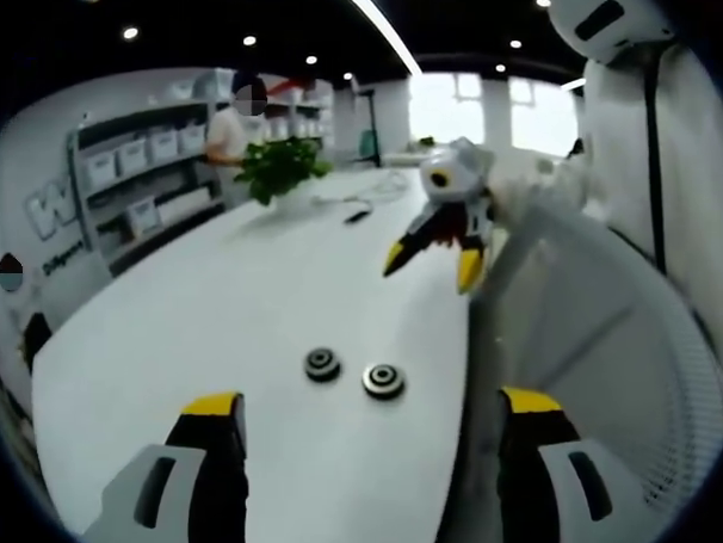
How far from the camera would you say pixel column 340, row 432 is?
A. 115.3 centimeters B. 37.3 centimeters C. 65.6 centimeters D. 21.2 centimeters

D.

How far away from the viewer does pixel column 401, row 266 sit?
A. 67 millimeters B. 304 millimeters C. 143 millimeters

B.

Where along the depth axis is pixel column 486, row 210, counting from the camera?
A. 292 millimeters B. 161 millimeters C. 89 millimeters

A.

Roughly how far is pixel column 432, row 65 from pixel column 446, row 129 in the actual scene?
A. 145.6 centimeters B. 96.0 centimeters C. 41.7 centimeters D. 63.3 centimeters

A.

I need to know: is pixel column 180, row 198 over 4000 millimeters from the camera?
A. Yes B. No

B.

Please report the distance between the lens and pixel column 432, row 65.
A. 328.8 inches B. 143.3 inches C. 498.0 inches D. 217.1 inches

B.

